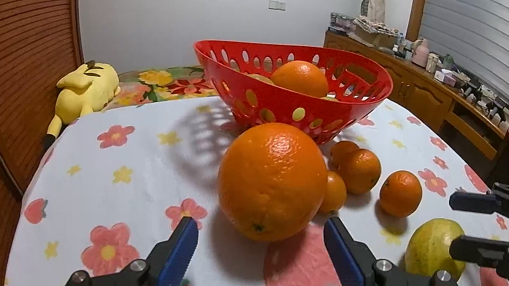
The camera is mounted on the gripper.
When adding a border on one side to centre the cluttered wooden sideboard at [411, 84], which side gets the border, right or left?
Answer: right
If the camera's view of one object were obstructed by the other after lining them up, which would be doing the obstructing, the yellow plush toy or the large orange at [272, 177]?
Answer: the large orange
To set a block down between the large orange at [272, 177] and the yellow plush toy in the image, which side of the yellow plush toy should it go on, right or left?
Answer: right
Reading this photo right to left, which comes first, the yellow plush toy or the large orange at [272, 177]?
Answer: the large orange
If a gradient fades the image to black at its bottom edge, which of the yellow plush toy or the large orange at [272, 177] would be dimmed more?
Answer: the large orange
